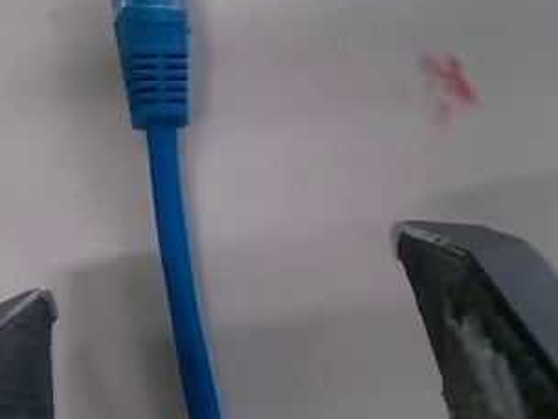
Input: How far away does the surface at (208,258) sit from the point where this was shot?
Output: 119 millimeters
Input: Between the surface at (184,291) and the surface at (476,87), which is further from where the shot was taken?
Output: The surface at (476,87)
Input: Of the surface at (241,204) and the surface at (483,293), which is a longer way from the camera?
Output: The surface at (241,204)
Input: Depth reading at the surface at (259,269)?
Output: 120 millimeters
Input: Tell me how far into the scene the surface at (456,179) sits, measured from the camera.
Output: 131 millimeters
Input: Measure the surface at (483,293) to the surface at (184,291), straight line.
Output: 50 millimeters
